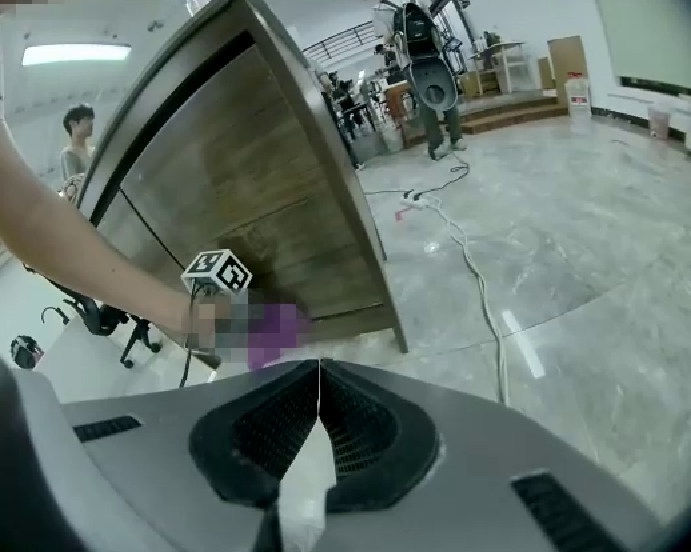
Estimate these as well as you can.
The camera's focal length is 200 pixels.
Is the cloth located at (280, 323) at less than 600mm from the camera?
Yes

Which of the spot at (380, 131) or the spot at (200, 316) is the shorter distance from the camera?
spot at (200, 316)

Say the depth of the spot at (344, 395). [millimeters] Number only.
89

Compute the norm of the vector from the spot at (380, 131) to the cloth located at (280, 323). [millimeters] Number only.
2641

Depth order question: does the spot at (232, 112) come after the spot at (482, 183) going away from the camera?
No

